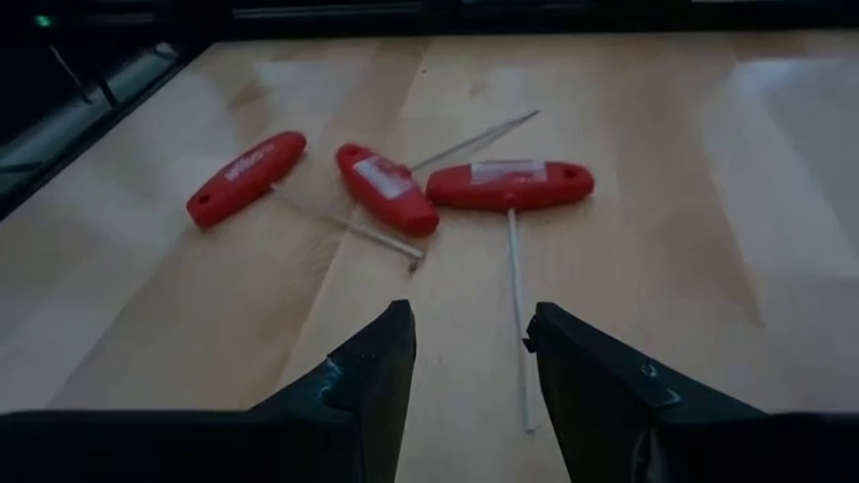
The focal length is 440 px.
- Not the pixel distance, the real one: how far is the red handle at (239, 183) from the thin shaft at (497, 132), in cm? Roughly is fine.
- Around 15 cm.
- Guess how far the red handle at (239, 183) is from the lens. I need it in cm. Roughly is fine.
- Around 23 cm.
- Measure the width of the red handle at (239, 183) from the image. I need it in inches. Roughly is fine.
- Around 1 in.
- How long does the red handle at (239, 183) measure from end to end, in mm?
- Around 75 mm.
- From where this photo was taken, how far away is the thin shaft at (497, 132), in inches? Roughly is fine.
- Around 10 in.
